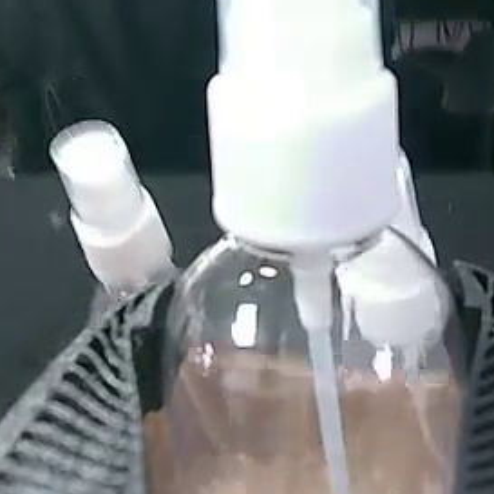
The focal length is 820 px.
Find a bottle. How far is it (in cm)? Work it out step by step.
Position in the image: (114, 216)
Opposite edges: (71, 222), (152, 201)
Size in the image = √((152 − 71)² + (222 − 201)²) = 84 px
Physical size ≈ 2.1 cm
Depth = focal length × physical size ÷ size in the image = 820 × 2.1 ÷ 84 = 20.5 cm
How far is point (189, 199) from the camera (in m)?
0.439
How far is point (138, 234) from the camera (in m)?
0.217
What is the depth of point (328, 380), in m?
0.111
